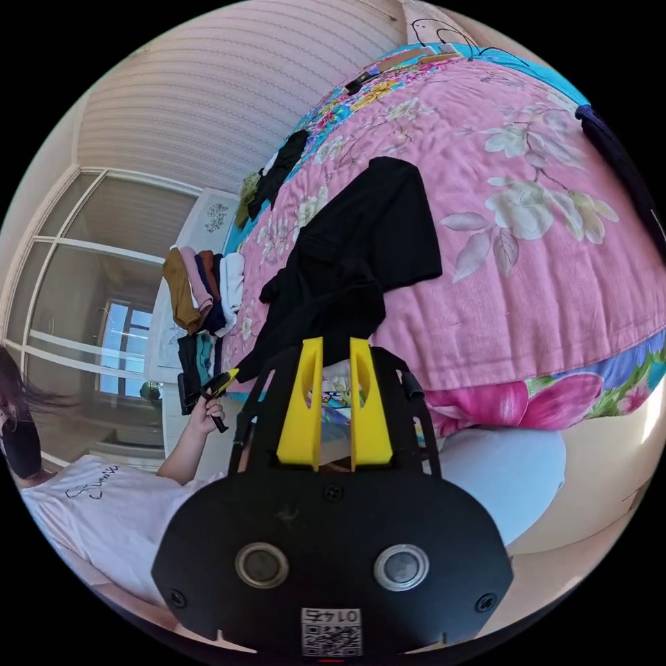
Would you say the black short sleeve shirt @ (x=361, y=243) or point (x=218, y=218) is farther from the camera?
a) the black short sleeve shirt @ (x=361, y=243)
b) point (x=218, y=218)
b
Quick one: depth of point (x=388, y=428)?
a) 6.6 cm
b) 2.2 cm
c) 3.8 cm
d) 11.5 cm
a
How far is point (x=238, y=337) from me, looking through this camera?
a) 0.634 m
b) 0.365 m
a
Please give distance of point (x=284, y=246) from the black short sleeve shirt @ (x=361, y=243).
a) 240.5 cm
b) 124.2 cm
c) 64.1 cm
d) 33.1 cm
d
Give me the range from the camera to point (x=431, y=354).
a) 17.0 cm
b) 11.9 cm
a
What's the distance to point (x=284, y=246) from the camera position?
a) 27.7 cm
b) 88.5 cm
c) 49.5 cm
c
